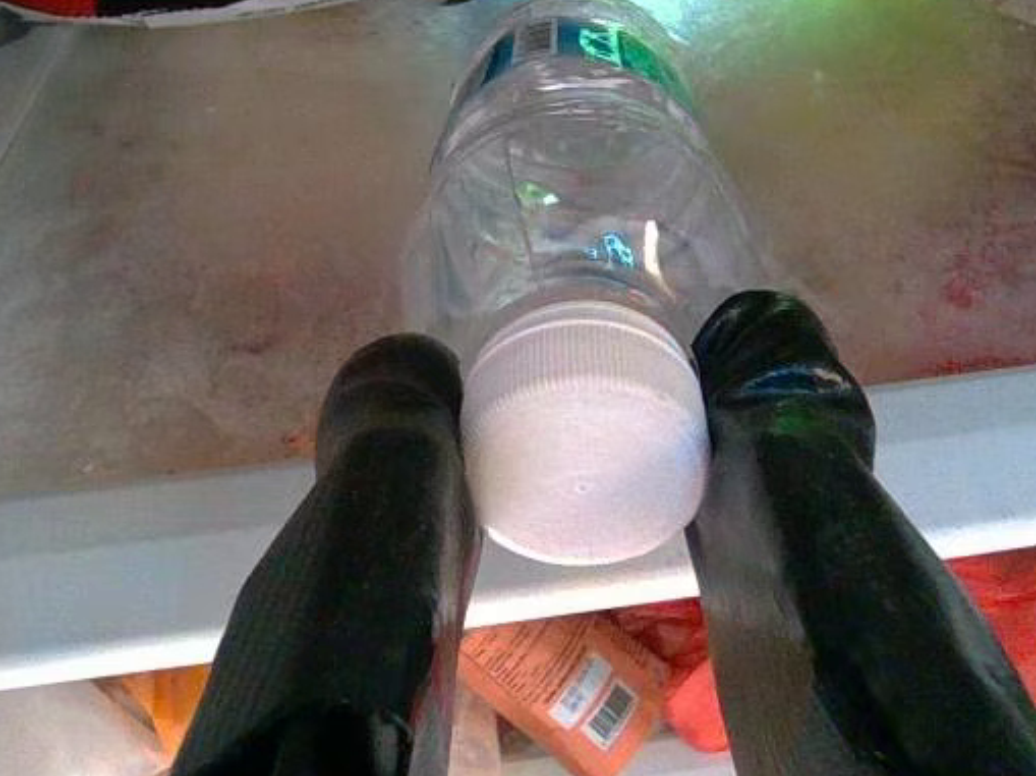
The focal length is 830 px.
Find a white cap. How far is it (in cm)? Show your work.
Location: (583, 400)
Edges: (585, 302), (585, 563)
Apparent size = 563 − 302 = 261 px
Physical size ≈ 2.9 cm
Depth = focal length × physical size / apparent size = 830 × 2.9 / 261 = 9.2 cm
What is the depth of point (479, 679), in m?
0.268
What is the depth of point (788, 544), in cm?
6.8
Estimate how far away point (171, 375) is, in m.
0.176
